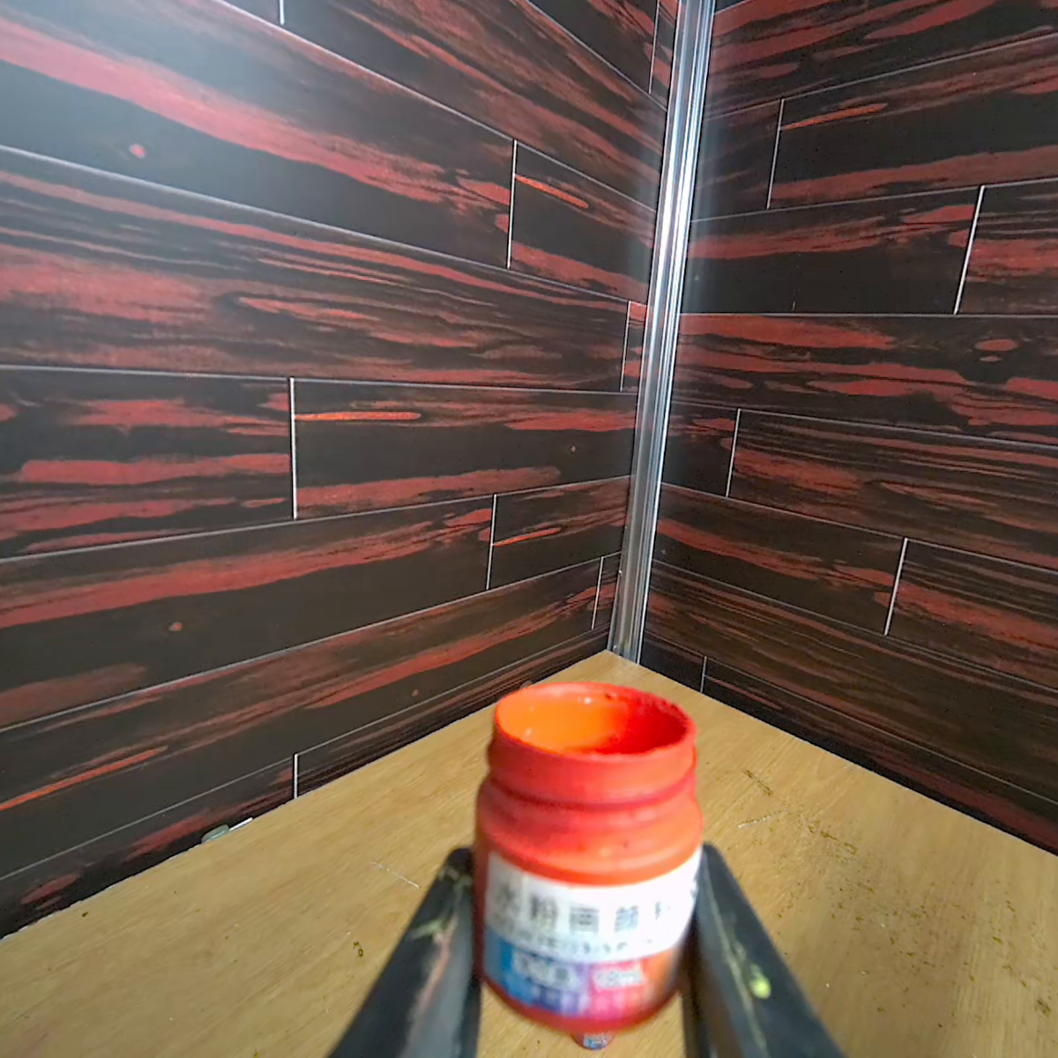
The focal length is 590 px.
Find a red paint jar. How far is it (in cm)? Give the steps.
Pixel: (588, 817)
Edge pixels: (476, 857), (698, 864)
Size in the image = sqrt((698 - 476)**2 + (864 - 857)**2) = 222 px
Actual size ~ 2.9 cm
Distance = focal length * actual size / size in the image = 590 * 2.9 / 222 = 7.7 cm
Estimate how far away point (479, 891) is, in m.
0.079
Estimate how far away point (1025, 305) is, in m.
0.567
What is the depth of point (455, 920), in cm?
7.7
